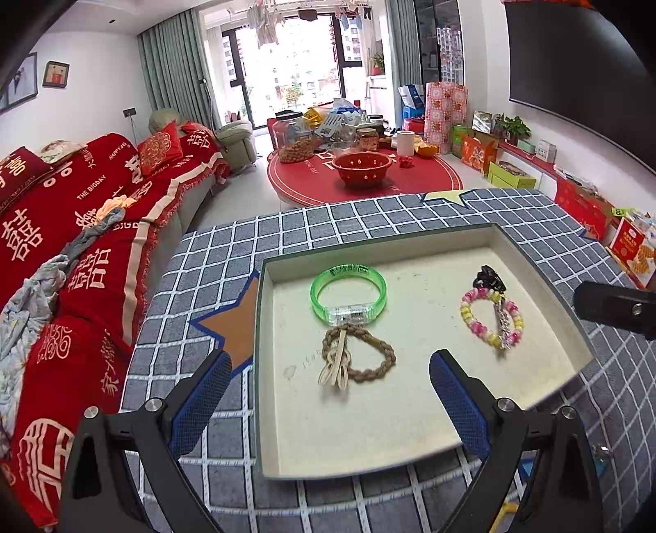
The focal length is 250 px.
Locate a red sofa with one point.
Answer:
(58, 244)

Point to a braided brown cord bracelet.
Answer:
(357, 359)

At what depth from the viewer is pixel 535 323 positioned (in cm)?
19.7

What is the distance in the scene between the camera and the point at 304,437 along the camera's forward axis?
16.1 centimetres

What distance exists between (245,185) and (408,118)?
195.0 centimetres

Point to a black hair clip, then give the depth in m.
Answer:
(488, 279), 0.228 m

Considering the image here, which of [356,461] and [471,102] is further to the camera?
[471,102]

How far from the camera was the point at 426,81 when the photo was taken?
2258 mm

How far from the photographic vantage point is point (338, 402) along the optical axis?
17.9 cm

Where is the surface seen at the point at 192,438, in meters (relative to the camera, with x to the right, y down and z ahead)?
(-0.047, 0.054, 0.064)

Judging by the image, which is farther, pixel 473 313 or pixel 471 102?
pixel 471 102

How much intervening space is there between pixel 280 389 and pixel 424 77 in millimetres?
3563

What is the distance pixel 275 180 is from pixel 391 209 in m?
0.607

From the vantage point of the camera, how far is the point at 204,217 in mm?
1680

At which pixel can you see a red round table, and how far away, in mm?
(314, 183), 775 mm

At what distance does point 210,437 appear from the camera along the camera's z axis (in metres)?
0.164

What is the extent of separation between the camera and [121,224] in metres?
0.770

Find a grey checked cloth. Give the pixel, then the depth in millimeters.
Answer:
[205, 287], 296 millimeters

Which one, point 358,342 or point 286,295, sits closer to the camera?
point 358,342

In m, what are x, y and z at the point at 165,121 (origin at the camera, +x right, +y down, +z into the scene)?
(-1.553, -1.491, 1.641)

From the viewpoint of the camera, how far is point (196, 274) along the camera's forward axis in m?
0.321

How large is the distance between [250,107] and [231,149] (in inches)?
96.68

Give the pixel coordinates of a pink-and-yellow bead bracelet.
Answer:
[490, 316]
